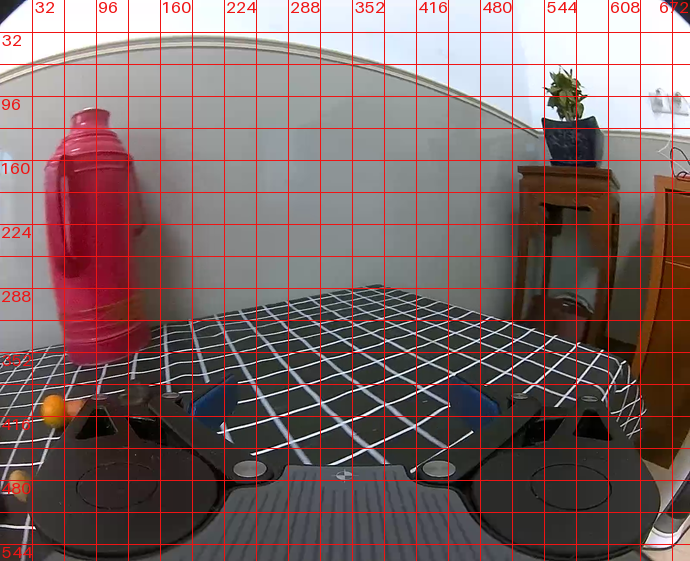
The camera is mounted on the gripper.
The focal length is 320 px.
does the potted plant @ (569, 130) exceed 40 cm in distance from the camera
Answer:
yes
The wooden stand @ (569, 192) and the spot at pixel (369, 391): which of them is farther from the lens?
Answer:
wooden stand @ (569, 192)
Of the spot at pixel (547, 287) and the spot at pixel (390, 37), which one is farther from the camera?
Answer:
spot at pixel (547, 287)
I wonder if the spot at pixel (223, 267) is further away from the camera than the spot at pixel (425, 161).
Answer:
no
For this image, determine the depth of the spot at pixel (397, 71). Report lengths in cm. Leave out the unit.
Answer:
67.9
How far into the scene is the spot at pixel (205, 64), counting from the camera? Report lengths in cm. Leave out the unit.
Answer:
45.8
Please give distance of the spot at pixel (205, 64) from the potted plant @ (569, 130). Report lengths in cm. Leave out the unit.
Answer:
99.4
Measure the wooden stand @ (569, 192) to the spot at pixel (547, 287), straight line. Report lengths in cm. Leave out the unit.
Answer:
49.8
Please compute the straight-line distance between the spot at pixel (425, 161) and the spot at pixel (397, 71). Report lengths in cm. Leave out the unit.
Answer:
26.0
